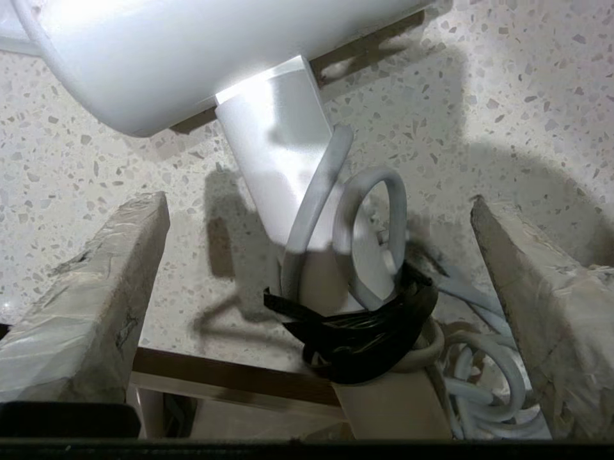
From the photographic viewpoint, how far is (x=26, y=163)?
0.600 ft

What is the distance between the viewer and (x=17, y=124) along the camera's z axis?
0.586 feet

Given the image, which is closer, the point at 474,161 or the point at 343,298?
the point at 343,298

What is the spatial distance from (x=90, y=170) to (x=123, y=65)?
86 millimetres

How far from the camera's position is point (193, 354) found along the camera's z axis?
0.205 meters

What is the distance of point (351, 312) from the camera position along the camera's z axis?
13.8 centimetres

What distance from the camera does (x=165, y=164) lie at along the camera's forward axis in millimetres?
183

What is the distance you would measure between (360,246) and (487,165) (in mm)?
84

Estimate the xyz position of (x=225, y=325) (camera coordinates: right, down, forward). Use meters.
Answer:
(-0.040, 0.047, 0.201)

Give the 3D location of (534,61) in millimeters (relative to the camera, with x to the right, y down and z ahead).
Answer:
(94, -70, 174)

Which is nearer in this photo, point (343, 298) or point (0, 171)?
point (343, 298)

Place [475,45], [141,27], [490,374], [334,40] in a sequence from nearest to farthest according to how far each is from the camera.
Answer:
[141,27] < [334,40] < [475,45] < [490,374]

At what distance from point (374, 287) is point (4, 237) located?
0.580ft

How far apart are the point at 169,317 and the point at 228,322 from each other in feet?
0.097

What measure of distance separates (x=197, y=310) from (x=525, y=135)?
169mm

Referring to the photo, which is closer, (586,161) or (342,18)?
(342,18)

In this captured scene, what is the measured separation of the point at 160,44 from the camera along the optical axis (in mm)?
114

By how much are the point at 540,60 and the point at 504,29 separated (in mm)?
20

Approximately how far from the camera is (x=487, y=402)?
195 millimetres

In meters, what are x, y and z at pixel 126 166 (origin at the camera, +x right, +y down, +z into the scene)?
(-0.082, -0.029, 0.183)

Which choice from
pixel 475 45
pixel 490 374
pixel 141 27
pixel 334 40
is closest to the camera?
pixel 141 27

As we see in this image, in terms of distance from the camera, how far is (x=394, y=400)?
0.468 feet

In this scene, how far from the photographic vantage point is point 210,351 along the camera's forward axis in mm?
204
